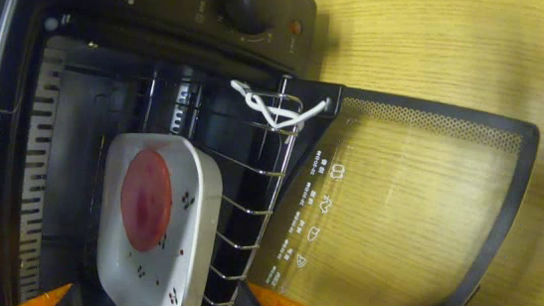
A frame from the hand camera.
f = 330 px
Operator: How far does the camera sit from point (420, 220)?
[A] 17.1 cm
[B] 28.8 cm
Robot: A
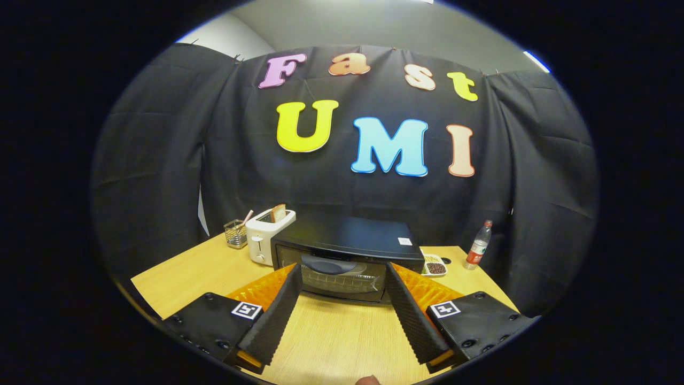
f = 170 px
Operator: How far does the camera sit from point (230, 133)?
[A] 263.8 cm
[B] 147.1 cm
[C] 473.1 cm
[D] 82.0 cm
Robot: D
